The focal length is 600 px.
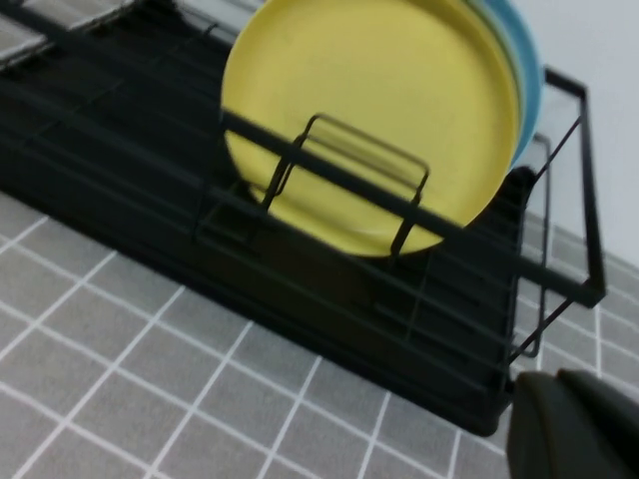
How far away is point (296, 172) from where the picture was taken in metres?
0.431

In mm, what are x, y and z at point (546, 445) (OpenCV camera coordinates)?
(34, 29, 92)

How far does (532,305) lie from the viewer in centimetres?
47.5

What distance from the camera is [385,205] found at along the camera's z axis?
30.4cm

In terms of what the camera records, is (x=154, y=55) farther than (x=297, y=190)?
Yes

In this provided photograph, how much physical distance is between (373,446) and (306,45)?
247 mm

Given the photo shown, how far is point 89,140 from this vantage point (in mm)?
430

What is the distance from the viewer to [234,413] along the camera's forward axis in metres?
0.329

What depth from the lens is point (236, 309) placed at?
376 mm

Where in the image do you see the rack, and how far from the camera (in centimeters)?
(120,151), 43.4 centimeters

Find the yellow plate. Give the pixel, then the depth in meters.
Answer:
(368, 110), 0.394 meters

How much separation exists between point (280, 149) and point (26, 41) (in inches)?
12.47

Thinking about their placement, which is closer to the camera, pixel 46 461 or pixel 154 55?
pixel 46 461

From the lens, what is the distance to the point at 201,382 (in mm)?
336

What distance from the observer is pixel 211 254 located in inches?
15.39

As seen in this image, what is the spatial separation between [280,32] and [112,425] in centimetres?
24.9

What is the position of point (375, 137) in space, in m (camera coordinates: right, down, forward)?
(0.038, -0.076, 0.401)

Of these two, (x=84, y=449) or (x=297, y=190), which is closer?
(x=84, y=449)

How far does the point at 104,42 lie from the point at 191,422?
0.350 metres
